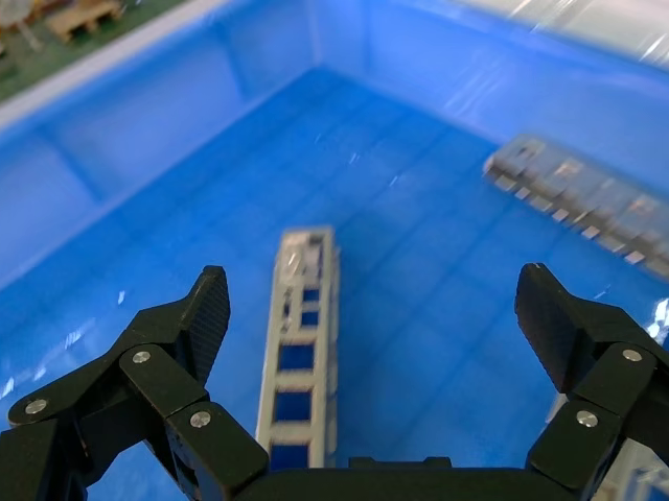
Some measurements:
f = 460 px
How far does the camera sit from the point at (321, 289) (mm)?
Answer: 223
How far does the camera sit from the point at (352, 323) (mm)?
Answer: 237
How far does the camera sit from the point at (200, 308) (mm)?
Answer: 130
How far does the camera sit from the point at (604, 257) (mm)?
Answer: 237
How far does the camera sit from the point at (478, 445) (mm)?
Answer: 194
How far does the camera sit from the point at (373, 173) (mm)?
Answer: 299
